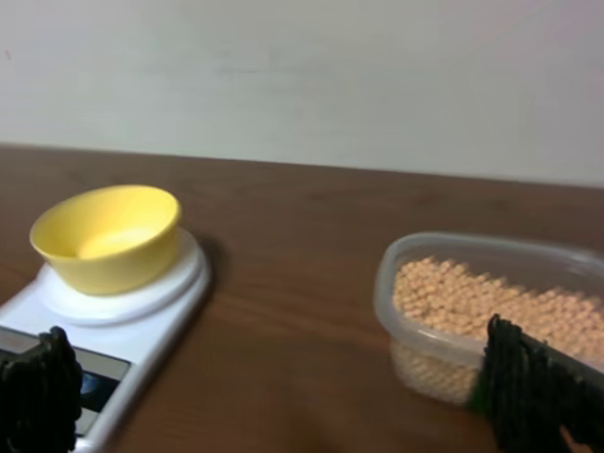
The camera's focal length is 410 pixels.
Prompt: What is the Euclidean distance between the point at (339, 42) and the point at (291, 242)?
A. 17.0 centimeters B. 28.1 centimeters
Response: B.

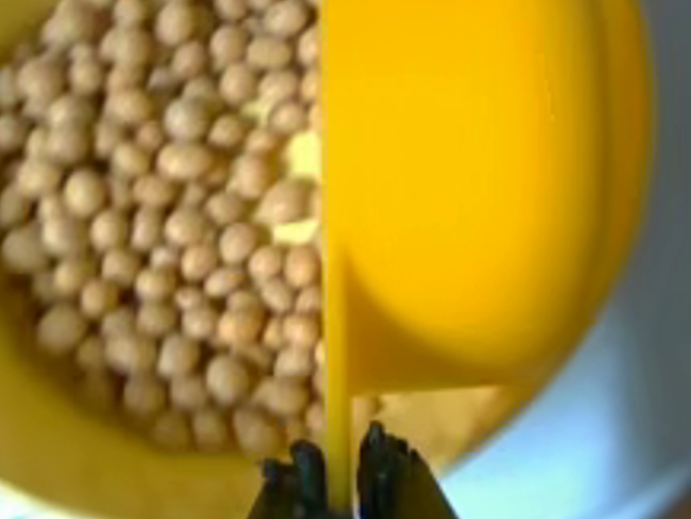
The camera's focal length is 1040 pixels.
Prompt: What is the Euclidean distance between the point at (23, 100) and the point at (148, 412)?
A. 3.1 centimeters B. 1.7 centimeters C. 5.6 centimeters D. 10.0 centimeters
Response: C.

